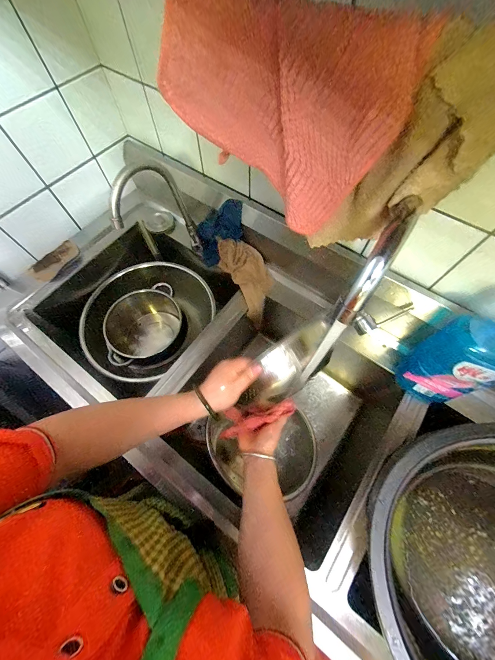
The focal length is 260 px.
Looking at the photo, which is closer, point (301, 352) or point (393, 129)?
point (393, 129)

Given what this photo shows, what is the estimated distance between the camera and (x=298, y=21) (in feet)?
0.707

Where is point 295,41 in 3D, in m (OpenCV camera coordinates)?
(0.042, -0.250, 0.223)

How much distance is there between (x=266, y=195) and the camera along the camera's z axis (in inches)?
31.43

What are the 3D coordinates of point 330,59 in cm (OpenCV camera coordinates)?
(7.1, -23.2, 22.1)

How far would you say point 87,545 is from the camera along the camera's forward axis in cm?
20.2

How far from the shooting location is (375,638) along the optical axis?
395mm

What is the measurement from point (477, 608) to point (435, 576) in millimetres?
61

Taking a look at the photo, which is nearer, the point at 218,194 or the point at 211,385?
the point at 211,385

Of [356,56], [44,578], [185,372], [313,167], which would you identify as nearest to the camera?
[44,578]

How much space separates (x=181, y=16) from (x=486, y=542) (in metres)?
0.846

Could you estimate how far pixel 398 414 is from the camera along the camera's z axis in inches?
21.31

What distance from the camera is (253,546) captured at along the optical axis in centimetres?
33.3

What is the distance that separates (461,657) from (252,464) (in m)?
0.457

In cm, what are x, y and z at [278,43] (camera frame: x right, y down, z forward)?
(2.8, -25.6, 23.0)

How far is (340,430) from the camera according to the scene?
73.6 centimetres

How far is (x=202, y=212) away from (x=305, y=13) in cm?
55.5

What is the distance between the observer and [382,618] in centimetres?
36.5

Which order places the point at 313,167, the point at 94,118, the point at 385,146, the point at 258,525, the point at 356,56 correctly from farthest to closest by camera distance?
the point at 94,118, the point at 258,525, the point at 313,167, the point at 385,146, the point at 356,56

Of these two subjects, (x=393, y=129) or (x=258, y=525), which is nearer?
(x=393, y=129)

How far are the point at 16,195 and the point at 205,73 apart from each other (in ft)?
2.040

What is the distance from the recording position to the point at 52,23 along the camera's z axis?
21.34 inches

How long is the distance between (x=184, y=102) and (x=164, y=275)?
1.977 ft
